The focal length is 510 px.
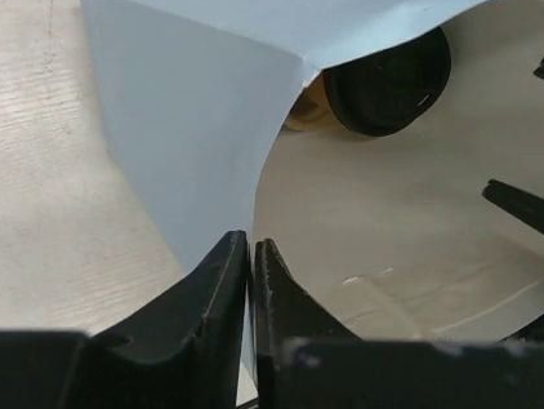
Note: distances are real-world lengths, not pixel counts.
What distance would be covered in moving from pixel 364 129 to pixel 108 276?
20.8 centimetres

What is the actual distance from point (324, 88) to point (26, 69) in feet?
0.66

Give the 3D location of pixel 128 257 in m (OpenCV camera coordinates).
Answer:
(-0.106, 0.039, 0.373)

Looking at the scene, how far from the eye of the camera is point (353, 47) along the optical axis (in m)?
0.11

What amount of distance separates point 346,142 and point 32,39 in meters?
0.23

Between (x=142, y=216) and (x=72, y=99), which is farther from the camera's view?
(x=142, y=216)

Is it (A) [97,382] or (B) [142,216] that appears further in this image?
(B) [142,216]

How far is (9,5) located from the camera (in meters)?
0.33

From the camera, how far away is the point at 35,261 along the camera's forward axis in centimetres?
34.7

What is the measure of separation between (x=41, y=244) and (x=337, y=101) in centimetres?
22.2

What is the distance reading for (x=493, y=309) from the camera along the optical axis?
21.2 centimetres

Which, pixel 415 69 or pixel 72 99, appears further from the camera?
pixel 72 99

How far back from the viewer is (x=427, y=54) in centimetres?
29.9

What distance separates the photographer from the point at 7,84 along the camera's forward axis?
0.33 meters

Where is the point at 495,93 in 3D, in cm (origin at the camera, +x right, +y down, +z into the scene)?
(12.8, -6.4, 28.9)

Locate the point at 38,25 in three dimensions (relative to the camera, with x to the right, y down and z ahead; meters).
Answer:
(-0.158, -0.121, 0.335)

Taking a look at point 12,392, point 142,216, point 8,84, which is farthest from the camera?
point 142,216

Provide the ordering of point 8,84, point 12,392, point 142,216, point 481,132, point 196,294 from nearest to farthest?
1. point 12,392
2. point 196,294
3. point 481,132
4. point 8,84
5. point 142,216

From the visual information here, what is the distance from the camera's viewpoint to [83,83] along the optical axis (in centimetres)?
35.1

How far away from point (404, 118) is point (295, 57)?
216 millimetres

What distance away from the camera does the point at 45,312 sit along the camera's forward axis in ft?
1.16

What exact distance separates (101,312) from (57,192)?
0.09 metres

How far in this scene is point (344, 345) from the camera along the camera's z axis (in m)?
0.03
